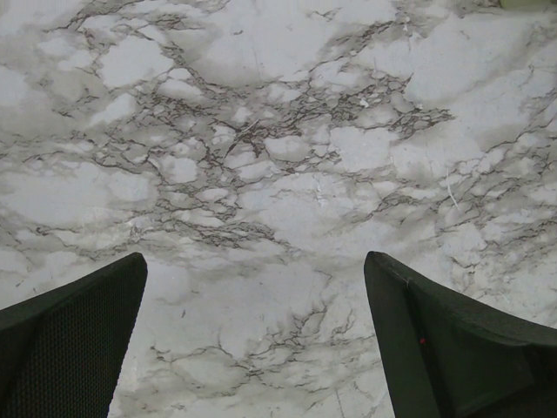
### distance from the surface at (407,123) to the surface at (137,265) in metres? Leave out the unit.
0.293

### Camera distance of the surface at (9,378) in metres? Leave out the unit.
0.070

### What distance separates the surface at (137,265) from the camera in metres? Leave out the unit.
0.136

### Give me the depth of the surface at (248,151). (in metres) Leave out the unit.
0.322

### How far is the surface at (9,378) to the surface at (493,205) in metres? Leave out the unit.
0.392

